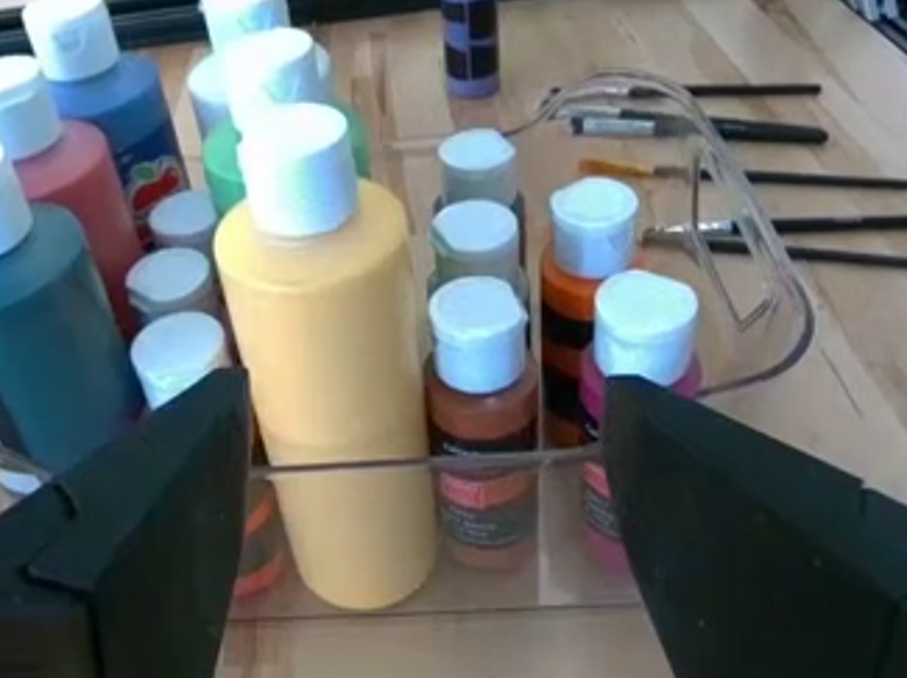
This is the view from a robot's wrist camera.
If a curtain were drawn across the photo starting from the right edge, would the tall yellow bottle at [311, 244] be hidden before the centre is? no
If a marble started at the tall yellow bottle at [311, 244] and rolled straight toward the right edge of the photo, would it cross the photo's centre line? yes
